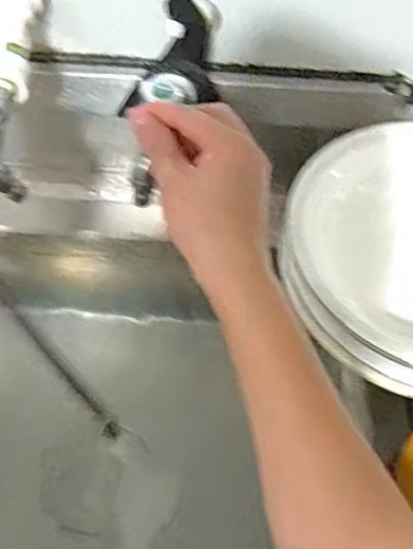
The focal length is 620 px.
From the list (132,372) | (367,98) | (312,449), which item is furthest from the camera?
(132,372)

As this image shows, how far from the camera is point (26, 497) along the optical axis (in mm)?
656

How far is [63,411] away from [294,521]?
0.41 m

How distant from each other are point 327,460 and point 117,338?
1.348 ft

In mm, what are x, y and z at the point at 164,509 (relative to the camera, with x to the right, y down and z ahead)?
(-44, 241, 657)

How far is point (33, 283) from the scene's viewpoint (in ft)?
2.27

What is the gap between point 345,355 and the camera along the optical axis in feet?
1.65

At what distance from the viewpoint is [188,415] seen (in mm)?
677

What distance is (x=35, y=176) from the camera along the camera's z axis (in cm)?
67.5

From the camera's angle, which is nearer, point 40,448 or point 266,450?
point 266,450

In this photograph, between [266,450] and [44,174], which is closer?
[266,450]

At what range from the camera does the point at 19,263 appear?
2.244ft

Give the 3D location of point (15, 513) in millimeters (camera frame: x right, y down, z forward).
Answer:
(-197, 245, 650)

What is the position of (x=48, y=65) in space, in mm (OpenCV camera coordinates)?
(-162, -213, 617)

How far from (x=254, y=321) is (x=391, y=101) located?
1.232 feet

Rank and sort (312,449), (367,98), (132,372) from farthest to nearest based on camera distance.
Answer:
1. (132,372)
2. (367,98)
3. (312,449)

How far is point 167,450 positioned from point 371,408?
0.733 feet

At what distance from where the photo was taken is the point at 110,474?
67.0 centimetres

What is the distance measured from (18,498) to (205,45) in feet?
1.62

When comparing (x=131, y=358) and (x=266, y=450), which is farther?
(x=131, y=358)

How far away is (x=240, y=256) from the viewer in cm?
35.7

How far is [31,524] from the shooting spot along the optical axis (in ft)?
2.13
